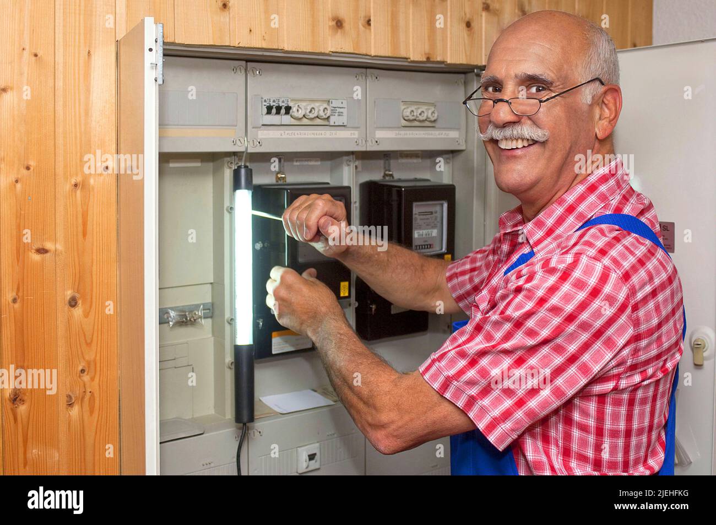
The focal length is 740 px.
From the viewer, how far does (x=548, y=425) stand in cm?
154

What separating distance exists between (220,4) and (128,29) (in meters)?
0.26

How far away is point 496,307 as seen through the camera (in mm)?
1515

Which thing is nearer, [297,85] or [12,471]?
[12,471]

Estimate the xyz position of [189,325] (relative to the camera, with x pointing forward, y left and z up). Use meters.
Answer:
(2.35, 0.54, -0.20)

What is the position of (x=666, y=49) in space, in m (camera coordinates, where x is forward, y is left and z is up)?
(2.31, -0.96, 0.66)

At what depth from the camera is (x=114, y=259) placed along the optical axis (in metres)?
1.94

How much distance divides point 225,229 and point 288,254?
21 cm

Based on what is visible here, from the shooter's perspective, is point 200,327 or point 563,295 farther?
point 200,327

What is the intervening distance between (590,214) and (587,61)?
351mm

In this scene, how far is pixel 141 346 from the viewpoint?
1.66 m

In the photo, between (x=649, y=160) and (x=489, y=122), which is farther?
(x=649, y=160)

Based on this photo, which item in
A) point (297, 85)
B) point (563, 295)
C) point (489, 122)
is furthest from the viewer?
point (297, 85)

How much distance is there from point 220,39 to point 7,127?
583mm

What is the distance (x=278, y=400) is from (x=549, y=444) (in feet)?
3.79

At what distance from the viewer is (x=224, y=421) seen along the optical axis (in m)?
2.35

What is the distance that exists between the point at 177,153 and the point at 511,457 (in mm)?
1323

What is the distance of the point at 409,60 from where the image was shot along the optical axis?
2.36 meters

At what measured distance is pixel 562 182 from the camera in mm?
1696

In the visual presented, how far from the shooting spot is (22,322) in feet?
6.06

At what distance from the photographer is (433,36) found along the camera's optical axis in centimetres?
239

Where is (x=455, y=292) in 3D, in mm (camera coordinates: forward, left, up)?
(2205, -289, -88)

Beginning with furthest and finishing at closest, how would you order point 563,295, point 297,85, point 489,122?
point 297,85 > point 489,122 > point 563,295
